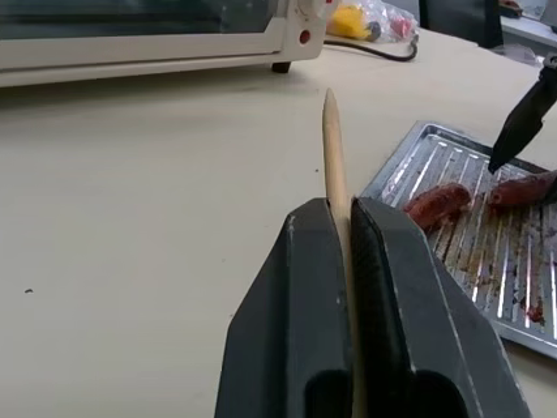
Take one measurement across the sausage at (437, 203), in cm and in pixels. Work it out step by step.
Physical size ≈ 2.0 cm
Opposite edges: (431, 190), (445, 219)
Size in pixels = sqrt((445 - 431)^2 + (219 - 190)^2) = 32 px
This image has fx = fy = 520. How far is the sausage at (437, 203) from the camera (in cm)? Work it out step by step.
Depth = focal length * physical size / size in pixels = 520 * 2.0 / 32 = 32.5 cm
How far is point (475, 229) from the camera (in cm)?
30.9
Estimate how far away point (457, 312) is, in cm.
6.6
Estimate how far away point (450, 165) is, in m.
0.38
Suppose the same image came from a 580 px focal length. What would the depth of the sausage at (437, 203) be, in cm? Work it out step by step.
Depth = focal length * physical size / size in pixels = 580 * 2.0 / 32 = 36.2 cm
